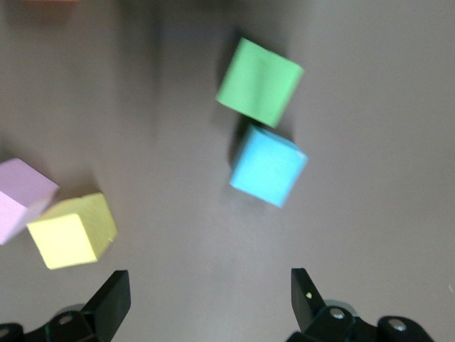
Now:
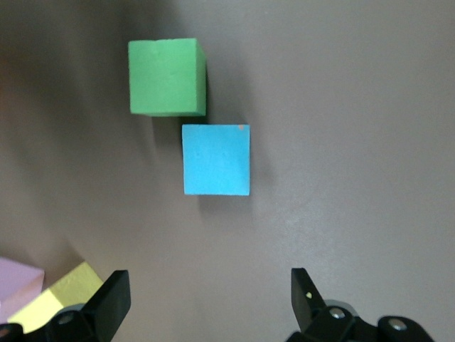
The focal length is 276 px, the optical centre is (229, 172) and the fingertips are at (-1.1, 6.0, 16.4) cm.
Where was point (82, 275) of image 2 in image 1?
[97, 204]
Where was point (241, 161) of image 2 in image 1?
[287, 180]
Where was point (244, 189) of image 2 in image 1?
[279, 201]
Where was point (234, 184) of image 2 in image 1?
[273, 194]
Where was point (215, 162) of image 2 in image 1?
[266, 171]
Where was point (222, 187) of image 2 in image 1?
[263, 192]
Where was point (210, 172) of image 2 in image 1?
[258, 176]
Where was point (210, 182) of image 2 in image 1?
[254, 184]
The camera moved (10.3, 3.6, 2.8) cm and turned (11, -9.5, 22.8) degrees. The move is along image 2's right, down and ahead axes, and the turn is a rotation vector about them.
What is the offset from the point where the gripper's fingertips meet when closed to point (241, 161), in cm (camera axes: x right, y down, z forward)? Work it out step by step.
In image 1: (287, 180)
Lens distortion: small
Corrected for the turn = (287, 180) rotated by (-11, 9.5, -22.8) degrees = (347, 200)
Parallax in x = 347 − 241 = 106 px
Pixels from centre = 347 − 229 = 118 px
Depth = (focal length × move right − pixels from centre × move ahead) ÷ parallax = (276 × 10.3 − 118 × 2.8) ÷ 106 = (2842.8 − 330.4) ÷ 106 = 2512.4 ÷ 106 = 23.7 cm
Right of the camera = (x − centre x) × depth ÷ focal length = (241 − 229) × 23.7 ÷ 276 = 1.0 cm
Down from the camera = (y − centre y) × depth ÷ focal length = (161 − 172) × 23.7 ÷ 276 = -0.9 cm
From the fingertips = (right, down, depth) − fingertips = (1.0, -0.9, 23.7) − (-1.1, 6.0, 16.4) = (2.1, -6.9, 7.3) cm
Between the fingers? no
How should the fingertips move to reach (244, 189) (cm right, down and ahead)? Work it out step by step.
In image 1: (279, 201)
Lens distortion: small
Corrected for the turn = (279, 201) rotated by (-11, 9.5, -22.8) degrees = (349, 224)
Parallax in x = 349 − 244 = 105 px
Pixels from centre = 349 − 229 = 120 px
Depth = (focal length × move right − pixels from centre × move ahead) ÷ parallax = (276 × 10.3 − 120 × 2.8) ÷ 105 = (2842.8 − 336) ÷ 105 = 2506.8 ÷ 105 = 23.9 cm
Right of the camera = (x − centre x) × depth ÷ focal length = (244 − 229) × 23.9 ÷ 276 = 1.3 cm
Down from the camera = (y − centre y) × depth ÷ focal length = (189 − 172) × 23.9 ÷ 276 = 1.5 cm
From the fingertips = (right, down, depth) − fingertips = (1.3, 1.5, 23.9) − (-1.1, 6.0, 16.4) = (2.4, -4.5, 7.5) cm
Between the fingers? no
